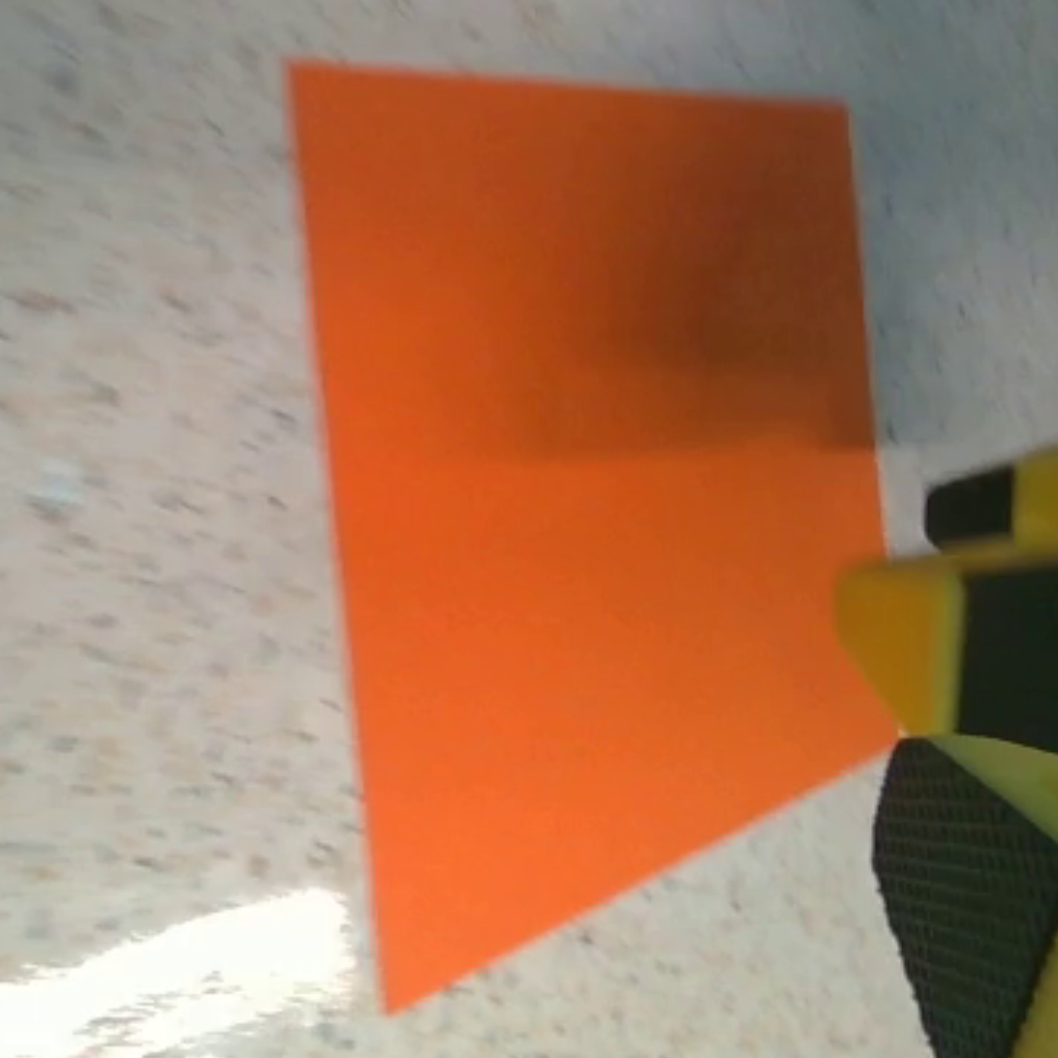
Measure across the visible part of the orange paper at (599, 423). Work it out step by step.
Actual span ≈ 18.8 cm
Edge pixels: (566, 85), (645, 877)
Span in the image = √((645 − 566)² + (877 − 85)²) = 796 px
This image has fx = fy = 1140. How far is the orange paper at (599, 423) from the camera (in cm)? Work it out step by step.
Depth = focal length × actual span ÷ span in the image = 1140 × 18.8 ÷ 796 = 26.9 cm
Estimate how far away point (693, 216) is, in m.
0.288
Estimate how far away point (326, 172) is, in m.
0.224
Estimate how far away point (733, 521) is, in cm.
29.3
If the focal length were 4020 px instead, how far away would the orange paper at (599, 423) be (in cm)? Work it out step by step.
Depth = focal length × actual span ÷ span in the image = 4020 × 18.8 ÷ 796 = 94.9 cm
